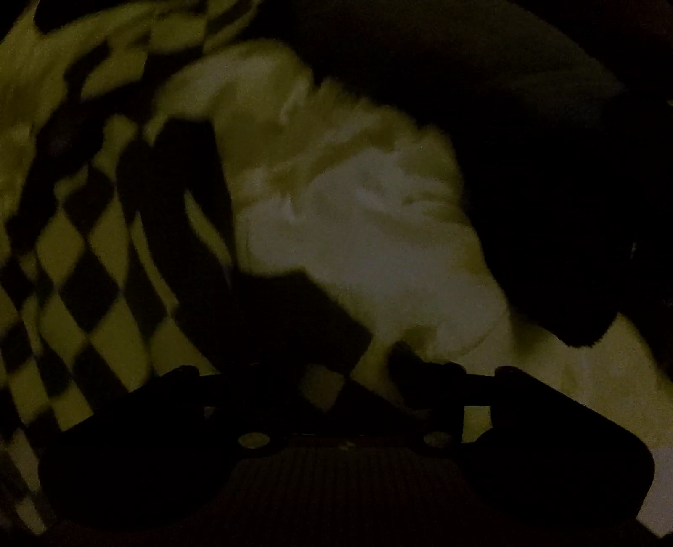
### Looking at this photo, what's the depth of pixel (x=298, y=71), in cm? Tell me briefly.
Maybe 19.9 cm.

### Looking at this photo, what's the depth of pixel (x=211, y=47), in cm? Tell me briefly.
Maybe 18.7 cm.

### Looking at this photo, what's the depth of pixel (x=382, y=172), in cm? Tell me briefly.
Maybe 17.7 cm.

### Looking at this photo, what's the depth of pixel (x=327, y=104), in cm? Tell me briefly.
Maybe 19.6 cm.

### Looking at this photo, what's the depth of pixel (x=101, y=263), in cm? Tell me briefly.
Maybe 16.0 cm.

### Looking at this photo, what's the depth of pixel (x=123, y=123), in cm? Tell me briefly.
Maybe 17.6 cm.

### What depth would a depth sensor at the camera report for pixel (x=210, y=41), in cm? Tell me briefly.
I'd say 18.5 cm.

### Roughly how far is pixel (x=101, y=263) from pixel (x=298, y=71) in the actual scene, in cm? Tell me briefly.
approx 19.8 cm

